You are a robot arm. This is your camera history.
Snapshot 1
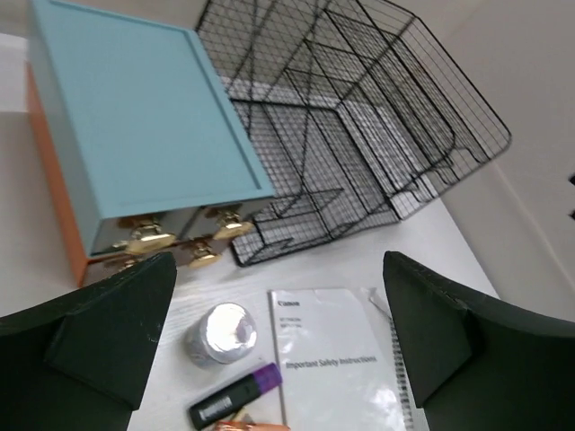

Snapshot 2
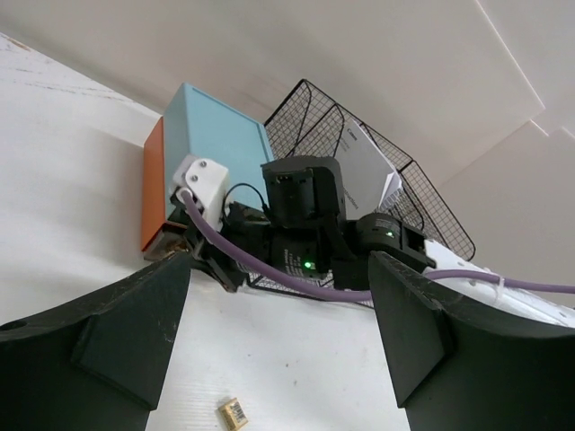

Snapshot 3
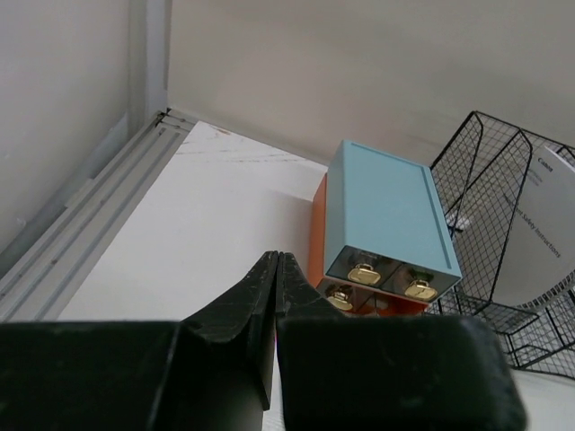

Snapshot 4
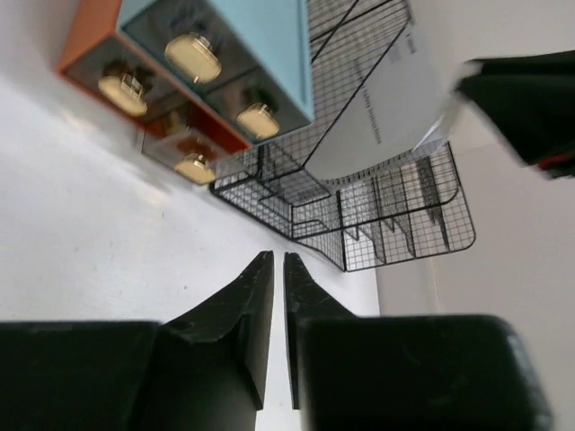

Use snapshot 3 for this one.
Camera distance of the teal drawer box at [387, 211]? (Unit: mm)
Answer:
486 mm
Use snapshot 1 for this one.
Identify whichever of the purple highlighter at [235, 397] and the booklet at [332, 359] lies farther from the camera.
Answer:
the booklet
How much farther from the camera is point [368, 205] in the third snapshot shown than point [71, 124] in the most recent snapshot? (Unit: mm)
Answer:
204 mm
